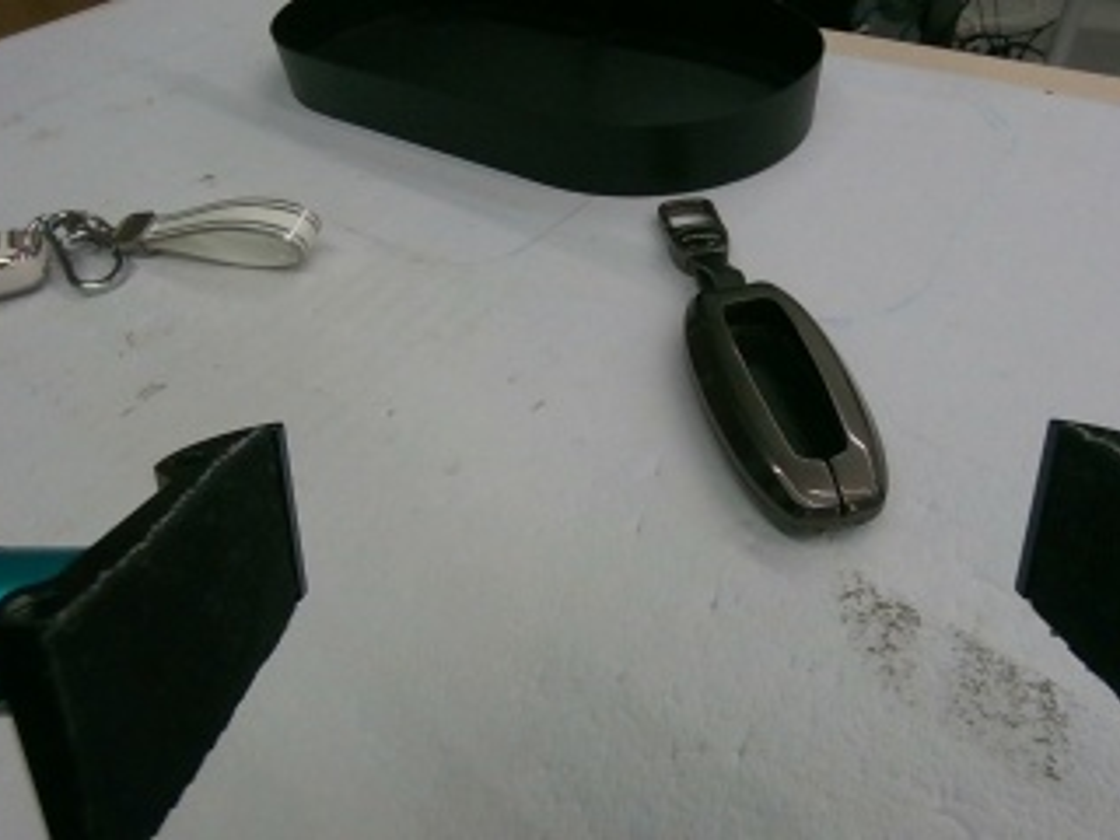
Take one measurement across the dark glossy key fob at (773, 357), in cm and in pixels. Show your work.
Actual size: about 3.8 cm
Edge pixels: (702, 393), (824, 332)
Size in the image = sqrt((824 - 702)^2 + (393 - 332)^2) = 136 px
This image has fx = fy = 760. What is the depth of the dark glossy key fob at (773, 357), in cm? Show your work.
Depth = focal length * actual size / size in the image = 760 * 3.8 / 136 = 21.2 cm
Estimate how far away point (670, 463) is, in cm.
20.4
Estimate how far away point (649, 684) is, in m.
0.162
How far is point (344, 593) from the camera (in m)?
0.184
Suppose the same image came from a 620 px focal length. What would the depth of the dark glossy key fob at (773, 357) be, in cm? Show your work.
Depth = focal length * actual size / size in the image = 620 * 3.8 / 136 = 17.3 cm
